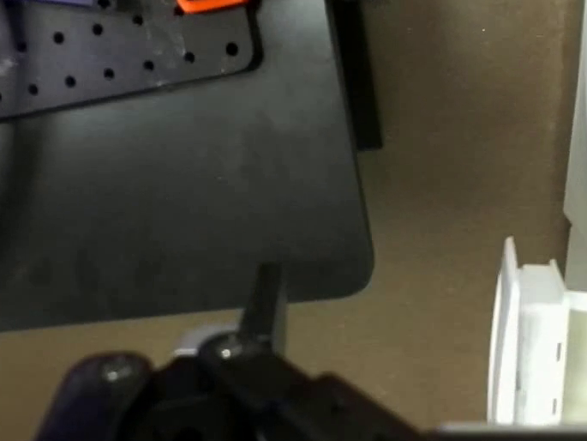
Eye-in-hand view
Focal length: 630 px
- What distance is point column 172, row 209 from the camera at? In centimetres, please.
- Depth: 38.9 centimetres.
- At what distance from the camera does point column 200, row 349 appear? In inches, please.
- About 4.6 inches.
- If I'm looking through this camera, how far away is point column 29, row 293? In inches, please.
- Point column 29, row 293 sits about 16.7 inches away.
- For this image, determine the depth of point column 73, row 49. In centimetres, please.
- I'd say 37.0 centimetres.
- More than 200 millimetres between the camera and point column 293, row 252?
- Yes
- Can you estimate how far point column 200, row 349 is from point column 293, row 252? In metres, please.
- roughly 0.260 metres
